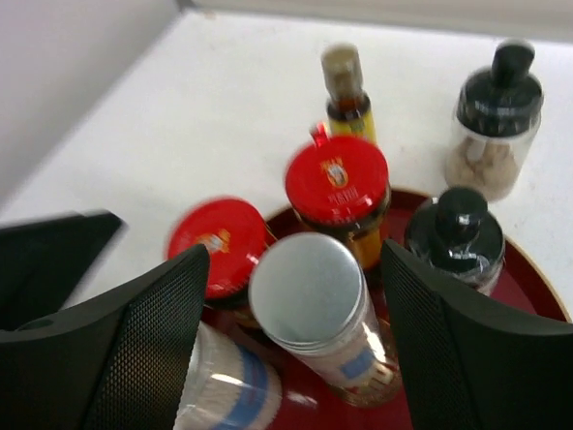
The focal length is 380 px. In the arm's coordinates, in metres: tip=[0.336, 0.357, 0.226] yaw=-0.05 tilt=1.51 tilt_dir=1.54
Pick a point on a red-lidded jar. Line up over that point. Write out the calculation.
Red-lidded jar: at (228, 226)
Spot straight below the gripper: (318, 294)
Gap right in the image ≈ -0.058 m
Gap up in the image ≈ 0.055 m
Image right, in the arm's axes = (cos(yaw), sin(yaw)) = (cos(-0.05), sin(-0.05)) = (0.999, -0.050)
Image up, in the arm's axes = (-sin(yaw), cos(yaw)) = (0.050, 0.999)
Move = gap right * image right + gap up * image up = -0.058 * (0.999, -0.050) + 0.055 * (0.050, 0.999) = (-0.055, 0.058) m
New position = tip + move = (0.336, 0.357) + (-0.055, 0.058) = (0.281, 0.415) m
Distance to move = sqrt((-0.055)^2 + 0.058^2) = 0.080 m
Lined up before moving (within 0.02 m)? 0.080 >= 0.02, so no
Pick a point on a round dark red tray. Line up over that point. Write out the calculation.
Round dark red tray: at (310, 406)
Spot straight below the gripper: (318, 294)
Gap right in the image ≈ -0.041 m
Gap up in the image ≈ -0.027 m
Image right, in the arm's axes = (cos(yaw), sin(yaw)) = (cos(-0.05), sin(-0.05)) = (0.999, -0.050)
Image up, in the arm's axes = (-sin(yaw), cos(yaw)) = (0.050, 0.999)
Move = gap right * image right + gap up * image up = -0.041 * (0.999, -0.050) + (-0.027) * (0.050, 0.999) = (-0.042, -0.025) m
New position = tip + move = (0.336, 0.357) + (-0.042, -0.025) = (0.294, 0.332) m
Distance to move = sqrt((-0.042)^2 + (-0.025)^2) = 0.049 m
Lined up before moving (within 0.02 m)? 0.049 >= 0.02, so no
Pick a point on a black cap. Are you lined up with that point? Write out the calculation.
Black cap: at (501, 96)
Spot straight below the gripper: (318, 294)
Gap right in the image ≈ 0.132 m
Gap up in the image ≈ 0.150 m
Image right, in the arm's axes = (cos(yaw), sin(yaw)) = (cos(-0.05), sin(-0.05)) = (0.999, -0.050)
Image up, in the arm's axes = (-sin(yaw), cos(yaw)) = (0.050, 0.999)
Move = gap right * image right + gap up * image up = 0.132 * (0.999, -0.050) + 0.150 * (0.050, 0.999) = (0.139, 0.143) m
New position = tip + move = (0.336, 0.357) + (0.139, 0.143) = (0.475, 0.500) m
Distance to move = sqrt(0.139^2 + 0.143^2) = 0.199 m
Lined up (within 0.02 m)? 0.199 >= 0.02, so no
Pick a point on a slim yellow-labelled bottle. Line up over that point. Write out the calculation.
Slim yellow-labelled bottle: at (348, 107)
Spot straight below the gripper: (318, 294)
Gap right in the image ≈ 0.022 m
Gap up in the image ≈ 0.167 m
Image right, in the arm's axes = (cos(yaw), sin(yaw)) = (cos(-0.05), sin(-0.05)) = (0.999, -0.050)
Image up, in the arm's axes = (-sin(yaw), cos(yaw)) = (0.050, 0.999)
Move = gap right * image right + gap up * image up = 0.022 * (0.999, -0.050) + 0.167 * (0.050, 0.999) = (0.030, 0.166) m
New position = tip + move = (0.336, 0.357) + (0.030, 0.166) = (0.366, 0.523) m
Distance to move = sqrt(0.030^2 + 0.166^2) = 0.169 m
Lined up before moving (within 0.02 m)? 0.169 >= 0.02, so no
